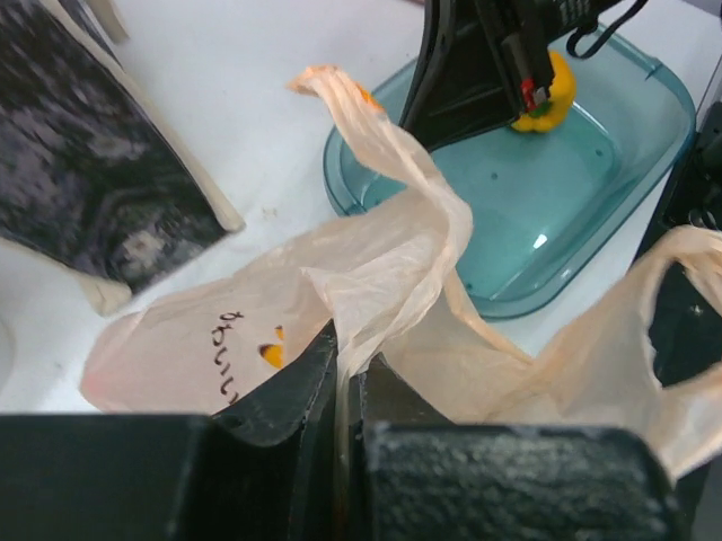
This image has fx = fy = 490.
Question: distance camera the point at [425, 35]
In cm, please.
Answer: 30.0 cm

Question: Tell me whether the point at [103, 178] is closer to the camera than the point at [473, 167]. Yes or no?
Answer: yes

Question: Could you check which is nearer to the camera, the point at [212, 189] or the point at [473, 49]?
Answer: the point at [473, 49]

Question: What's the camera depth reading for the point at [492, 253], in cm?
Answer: 50.5 cm

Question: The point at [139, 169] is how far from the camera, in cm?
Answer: 38.6 cm

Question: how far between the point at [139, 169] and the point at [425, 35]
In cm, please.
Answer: 24.0 cm

